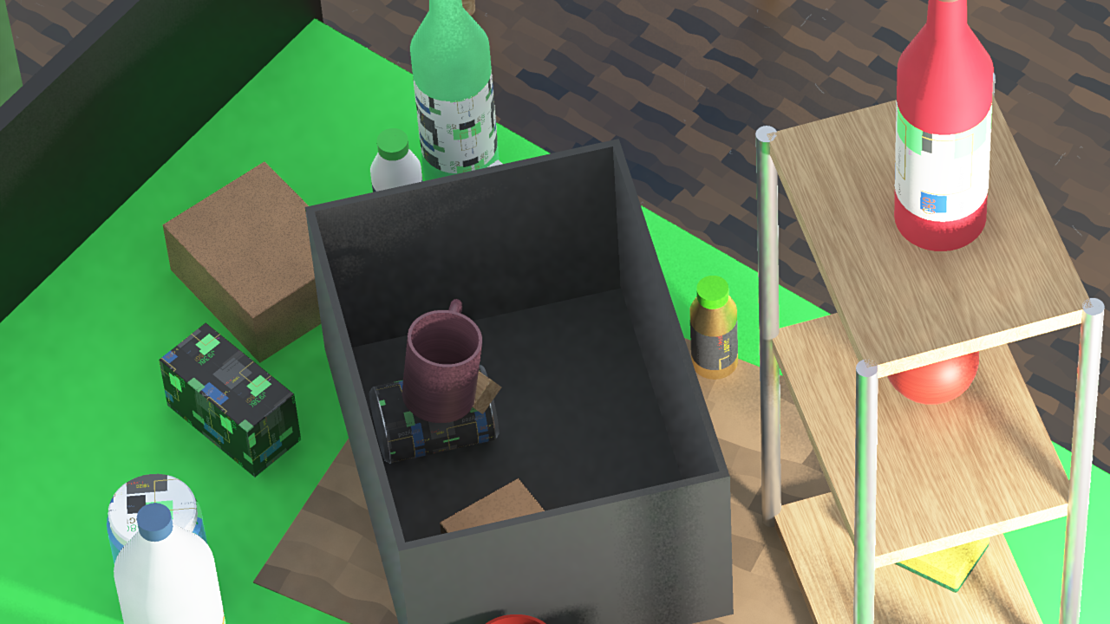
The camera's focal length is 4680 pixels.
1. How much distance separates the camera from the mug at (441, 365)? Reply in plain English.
4.25 metres or so.
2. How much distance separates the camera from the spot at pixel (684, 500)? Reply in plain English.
4.14 metres or so.
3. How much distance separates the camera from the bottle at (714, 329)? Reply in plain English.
4.41 metres or so.
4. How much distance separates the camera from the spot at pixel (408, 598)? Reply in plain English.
4.16 metres or so.
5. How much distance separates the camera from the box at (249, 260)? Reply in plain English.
4.49 metres or so.
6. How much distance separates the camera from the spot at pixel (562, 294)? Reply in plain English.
4.52 metres or so.
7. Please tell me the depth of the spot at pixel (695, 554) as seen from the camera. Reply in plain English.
I'd estimate 4.21 metres.
